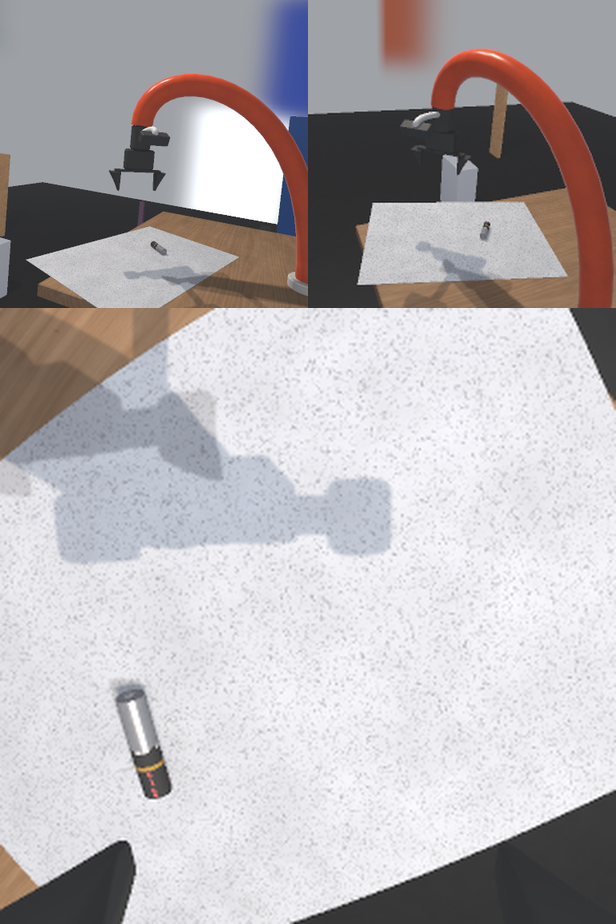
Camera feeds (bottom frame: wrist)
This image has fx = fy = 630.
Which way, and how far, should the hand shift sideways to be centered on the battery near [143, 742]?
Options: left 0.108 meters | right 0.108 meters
left 0.108 meters
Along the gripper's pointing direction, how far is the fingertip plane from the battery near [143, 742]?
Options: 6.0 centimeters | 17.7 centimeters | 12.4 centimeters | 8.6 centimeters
17.7 centimeters
